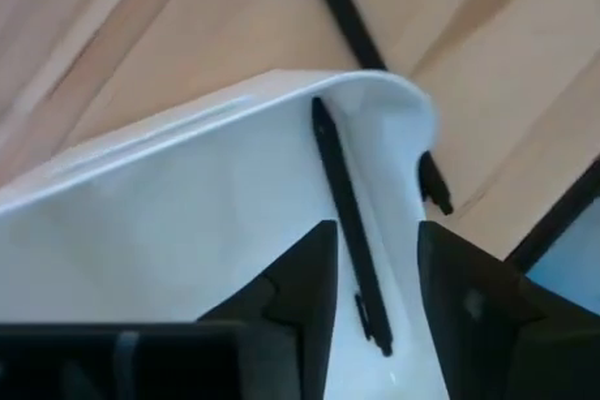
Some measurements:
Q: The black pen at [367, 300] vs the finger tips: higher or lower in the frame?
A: Lower.
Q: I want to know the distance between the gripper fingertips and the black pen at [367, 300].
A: 11.5 cm.
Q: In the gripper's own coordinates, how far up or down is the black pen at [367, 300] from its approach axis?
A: 8.0 cm down.
